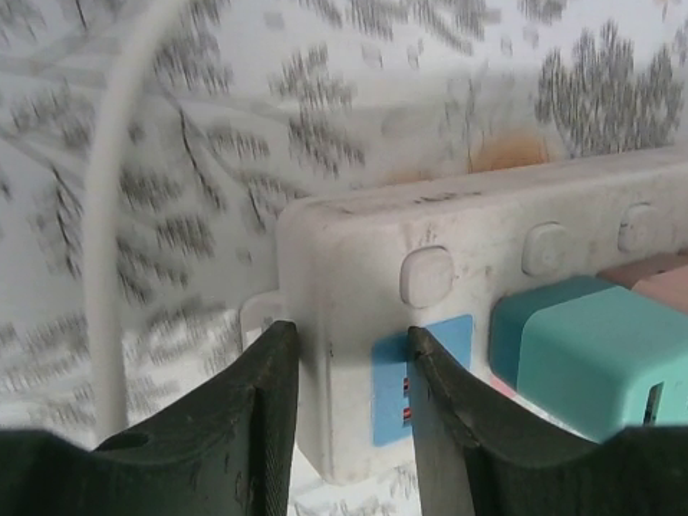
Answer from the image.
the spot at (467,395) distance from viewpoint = 9.2 centimeters.
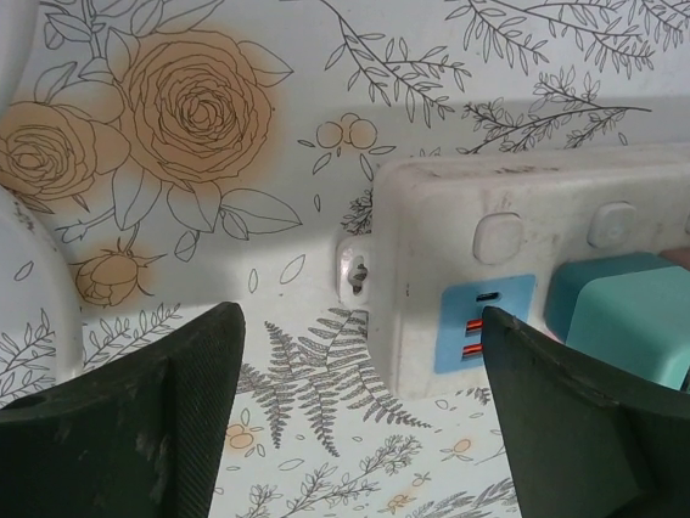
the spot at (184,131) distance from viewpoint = 13.3 centimeters.
